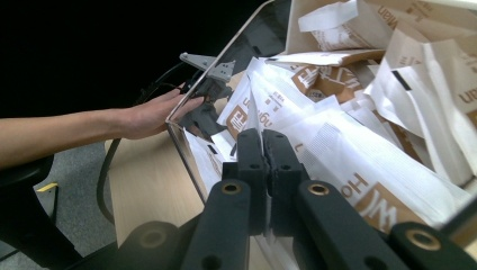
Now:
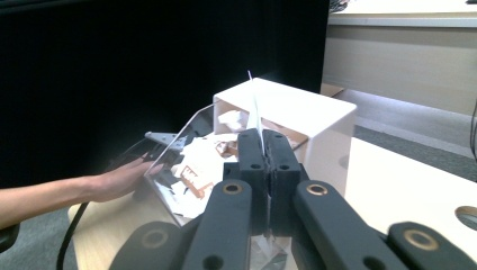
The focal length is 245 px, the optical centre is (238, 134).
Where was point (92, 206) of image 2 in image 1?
[127, 141]
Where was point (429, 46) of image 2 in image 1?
out of view
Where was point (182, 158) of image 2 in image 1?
[230, 93]
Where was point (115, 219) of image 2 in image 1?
[151, 159]
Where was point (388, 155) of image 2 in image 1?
out of view
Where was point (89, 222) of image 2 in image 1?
[124, 158]
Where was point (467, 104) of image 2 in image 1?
out of view
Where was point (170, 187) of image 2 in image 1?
[210, 139]
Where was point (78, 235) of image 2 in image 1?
[113, 171]
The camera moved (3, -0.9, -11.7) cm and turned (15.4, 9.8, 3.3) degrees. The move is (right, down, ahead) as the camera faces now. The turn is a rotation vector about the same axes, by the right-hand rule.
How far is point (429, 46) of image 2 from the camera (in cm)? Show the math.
In image 1: out of view, so can't triangulate
Depth ~ 132.0 cm
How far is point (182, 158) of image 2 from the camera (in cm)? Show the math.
In image 1: (230, 93)
Lens distortion: small
Without the rotation = (230, 93) rotated by (-15.4, -9.8, -3.3) degrees = (187, 161)
Parallax in x = 187 - 182 = 5 px, too small to triangulate
Depth ~ 28.1 cm
